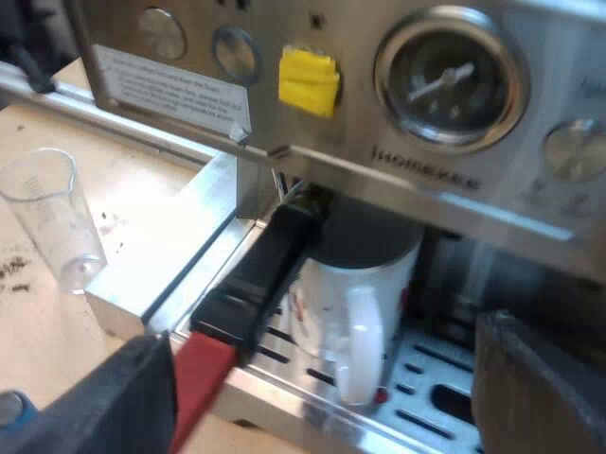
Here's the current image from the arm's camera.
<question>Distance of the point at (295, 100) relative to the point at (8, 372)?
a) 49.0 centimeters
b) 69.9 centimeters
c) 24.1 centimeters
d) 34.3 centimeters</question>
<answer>d)</answer>
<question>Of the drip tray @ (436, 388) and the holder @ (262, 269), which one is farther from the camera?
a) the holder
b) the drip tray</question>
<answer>b)</answer>
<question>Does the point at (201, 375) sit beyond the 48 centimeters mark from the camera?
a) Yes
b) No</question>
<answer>b)</answer>
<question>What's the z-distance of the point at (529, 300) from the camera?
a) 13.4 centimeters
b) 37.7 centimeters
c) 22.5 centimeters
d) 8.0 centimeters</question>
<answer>b)</answer>
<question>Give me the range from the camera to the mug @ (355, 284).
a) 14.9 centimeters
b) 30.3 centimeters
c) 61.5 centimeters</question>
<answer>b)</answer>
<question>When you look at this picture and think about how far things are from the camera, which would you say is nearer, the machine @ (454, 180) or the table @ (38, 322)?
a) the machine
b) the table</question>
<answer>a)</answer>
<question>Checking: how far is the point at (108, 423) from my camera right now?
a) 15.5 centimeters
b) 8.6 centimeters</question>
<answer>b)</answer>
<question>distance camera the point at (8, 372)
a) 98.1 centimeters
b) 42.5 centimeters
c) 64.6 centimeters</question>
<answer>b)</answer>
